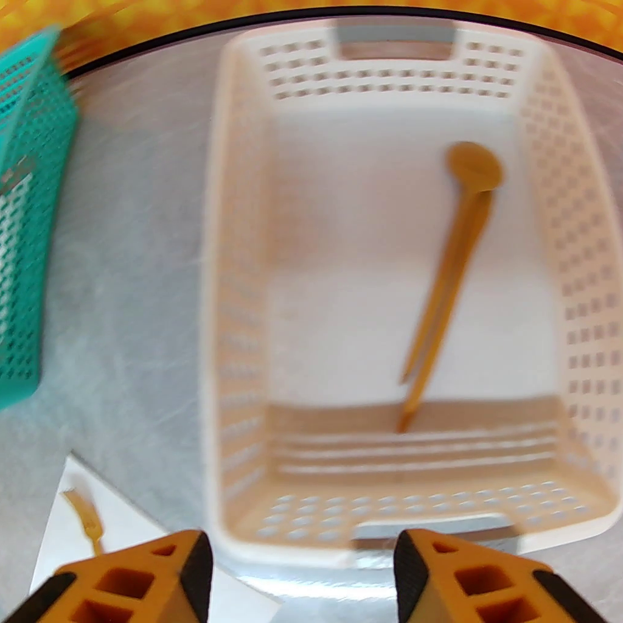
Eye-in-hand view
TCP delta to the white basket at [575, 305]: right 164mm, then up 10mm, then forward 124mm
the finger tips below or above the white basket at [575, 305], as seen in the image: below
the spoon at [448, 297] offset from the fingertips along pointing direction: 167mm
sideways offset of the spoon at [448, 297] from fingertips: right 94mm
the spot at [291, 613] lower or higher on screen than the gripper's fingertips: lower
